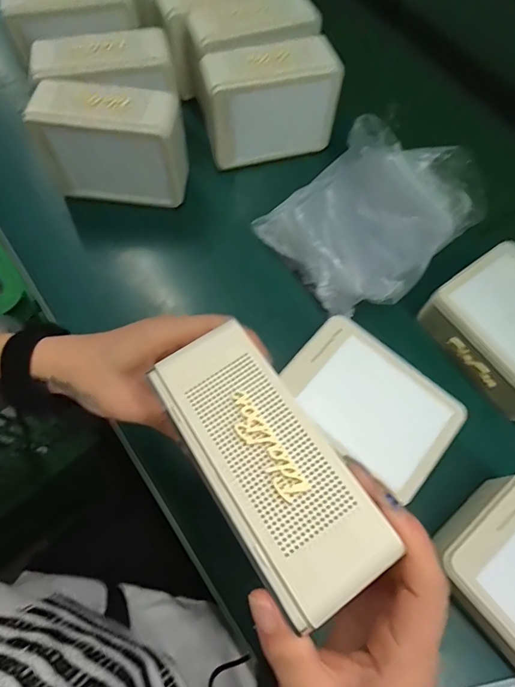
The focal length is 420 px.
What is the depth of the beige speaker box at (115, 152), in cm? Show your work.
Edge pixels: (24, 121), (183, 121)
Physical size: about 16.4 cm
Size in pixels = 183 - 24 = 159 px
Distance = focal length * physical size / size in pixels = 420 * 16.4 / 159 = 43.3 cm
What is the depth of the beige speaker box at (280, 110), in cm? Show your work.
Edge pixels: (199, 102), (344, 73)
Physical size: about 16.0 cm
Size in pixels = sqrt((344 - 199)^2 + (102 - 73)^2) = 148 px
Distance = focal length * physical size / size in pixels = 420 * 16.0 / 148 = 45.4 cm
